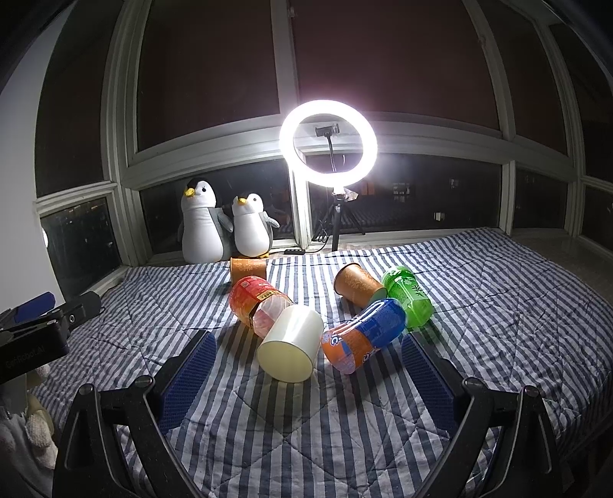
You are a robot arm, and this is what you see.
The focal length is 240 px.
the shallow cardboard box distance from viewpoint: Not in view.
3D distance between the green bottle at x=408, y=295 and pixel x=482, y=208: 79 cm.
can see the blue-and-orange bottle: Yes.
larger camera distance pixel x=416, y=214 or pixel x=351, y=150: Pixel x=416, y=214.
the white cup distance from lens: 27 cm.
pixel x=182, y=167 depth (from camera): 70 cm.
